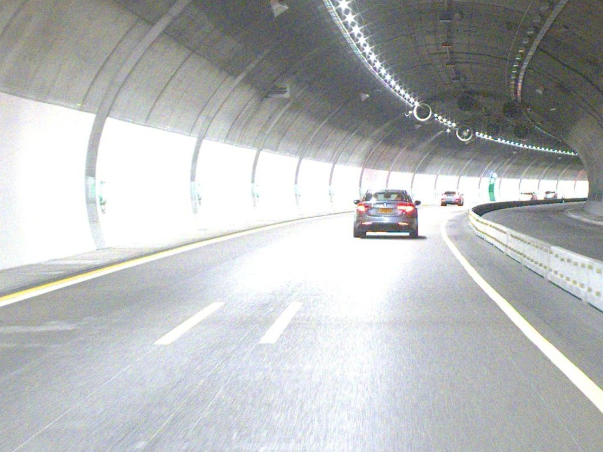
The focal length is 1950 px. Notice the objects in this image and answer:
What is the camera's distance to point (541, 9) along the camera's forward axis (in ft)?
231

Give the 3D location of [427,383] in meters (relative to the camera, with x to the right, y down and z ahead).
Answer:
(0.94, 1.18, 14.62)

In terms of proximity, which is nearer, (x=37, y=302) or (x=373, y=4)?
(x=37, y=302)

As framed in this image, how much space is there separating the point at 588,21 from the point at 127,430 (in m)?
57.1

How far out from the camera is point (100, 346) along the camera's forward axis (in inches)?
707

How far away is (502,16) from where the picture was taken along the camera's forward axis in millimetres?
76085

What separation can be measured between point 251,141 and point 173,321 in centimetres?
5316

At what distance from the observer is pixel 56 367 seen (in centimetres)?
1619

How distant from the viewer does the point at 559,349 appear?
17.7 metres

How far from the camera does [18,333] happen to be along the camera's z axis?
64.3 feet

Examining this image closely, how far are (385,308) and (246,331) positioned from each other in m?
4.08

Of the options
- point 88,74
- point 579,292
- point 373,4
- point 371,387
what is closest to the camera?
point 371,387

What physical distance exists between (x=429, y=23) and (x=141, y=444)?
68.8m

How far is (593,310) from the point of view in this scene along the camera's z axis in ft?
75.9

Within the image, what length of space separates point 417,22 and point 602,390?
6453 cm

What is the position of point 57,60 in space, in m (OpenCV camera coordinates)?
(-4.36, -2.95, 35.14)

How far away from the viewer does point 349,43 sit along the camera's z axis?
75.8 meters

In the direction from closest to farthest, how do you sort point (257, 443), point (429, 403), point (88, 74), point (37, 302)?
1. point (257, 443)
2. point (429, 403)
3. point (37, 302)
4. point (88, 74)

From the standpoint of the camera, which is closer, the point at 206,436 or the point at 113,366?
the point at 206,436

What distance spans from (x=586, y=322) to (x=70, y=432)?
995 centimetres

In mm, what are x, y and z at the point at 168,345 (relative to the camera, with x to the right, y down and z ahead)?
(-1228, 1095, 18058)

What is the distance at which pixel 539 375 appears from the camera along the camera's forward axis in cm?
1512

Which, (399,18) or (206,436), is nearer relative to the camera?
(206,436)
